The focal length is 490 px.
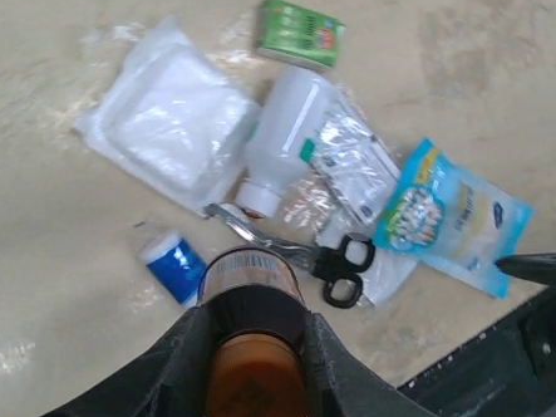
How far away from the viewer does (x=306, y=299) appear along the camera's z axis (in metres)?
0.386

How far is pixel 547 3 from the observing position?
18.33 inches

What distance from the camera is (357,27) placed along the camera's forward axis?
0.386 metres

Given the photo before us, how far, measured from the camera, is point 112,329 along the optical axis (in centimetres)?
32.9

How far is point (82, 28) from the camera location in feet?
1.017

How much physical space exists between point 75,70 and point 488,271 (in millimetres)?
382

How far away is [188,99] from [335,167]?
0.122 m

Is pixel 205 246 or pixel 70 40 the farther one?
pixel 205 246

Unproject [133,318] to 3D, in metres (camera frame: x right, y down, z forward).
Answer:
(-0.099, 0.076, 0.334)

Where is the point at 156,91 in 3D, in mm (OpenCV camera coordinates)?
(-76, -73, 312)

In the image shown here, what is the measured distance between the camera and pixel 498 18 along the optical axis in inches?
17.43

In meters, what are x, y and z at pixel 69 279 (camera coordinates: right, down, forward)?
(-0.135, 0.046, 0.316)

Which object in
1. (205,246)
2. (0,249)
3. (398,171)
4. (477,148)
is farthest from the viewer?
(477,148)

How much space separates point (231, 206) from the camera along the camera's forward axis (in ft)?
1.168

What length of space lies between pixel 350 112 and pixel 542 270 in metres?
0.208

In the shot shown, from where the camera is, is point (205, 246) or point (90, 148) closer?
point (90, 148)

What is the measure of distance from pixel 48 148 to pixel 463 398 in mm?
416

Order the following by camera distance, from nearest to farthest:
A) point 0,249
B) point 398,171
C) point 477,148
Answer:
point 0,249 < point 398,171 < point 477,148

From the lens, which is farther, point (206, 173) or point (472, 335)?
point (472, 335)

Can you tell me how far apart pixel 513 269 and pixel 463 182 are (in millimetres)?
226

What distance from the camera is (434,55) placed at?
0.418m

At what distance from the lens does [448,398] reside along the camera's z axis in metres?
0.448

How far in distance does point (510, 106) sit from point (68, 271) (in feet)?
1.322
